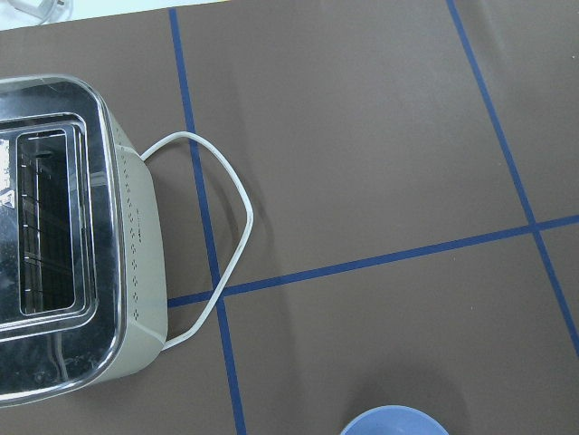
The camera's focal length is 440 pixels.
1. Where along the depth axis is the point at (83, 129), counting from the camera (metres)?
0.349 m
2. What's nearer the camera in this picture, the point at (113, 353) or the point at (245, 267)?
The point at (113, 353)
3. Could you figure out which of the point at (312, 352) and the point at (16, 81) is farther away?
The point at (312, 352)
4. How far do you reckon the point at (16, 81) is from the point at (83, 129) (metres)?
0.067 m
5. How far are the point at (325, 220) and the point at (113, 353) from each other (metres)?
0.279 m
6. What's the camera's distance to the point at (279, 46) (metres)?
0.591 m
